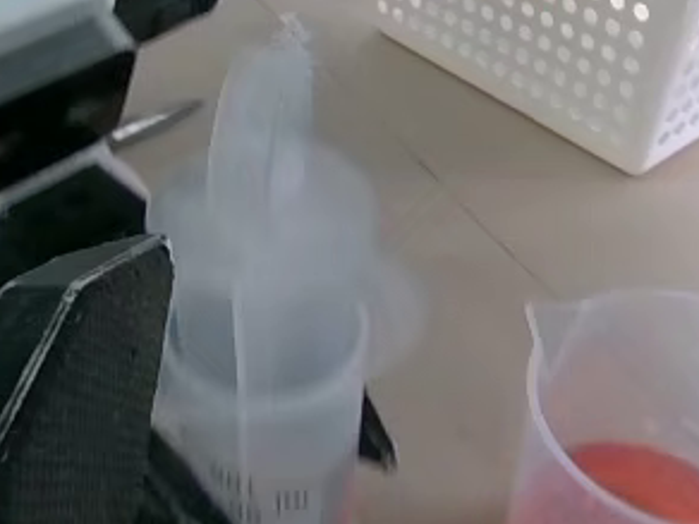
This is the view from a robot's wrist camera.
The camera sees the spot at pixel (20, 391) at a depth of 7 cm.
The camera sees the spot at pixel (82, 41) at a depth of 19 cm.
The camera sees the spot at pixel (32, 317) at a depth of 7 cm.
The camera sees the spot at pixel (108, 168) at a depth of 23 cm.
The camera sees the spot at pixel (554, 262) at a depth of 46 cm.
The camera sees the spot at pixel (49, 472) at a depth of 7 cm.
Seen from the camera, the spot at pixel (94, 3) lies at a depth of 20 cm.
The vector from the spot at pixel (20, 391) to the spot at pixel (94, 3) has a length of 15 cm.
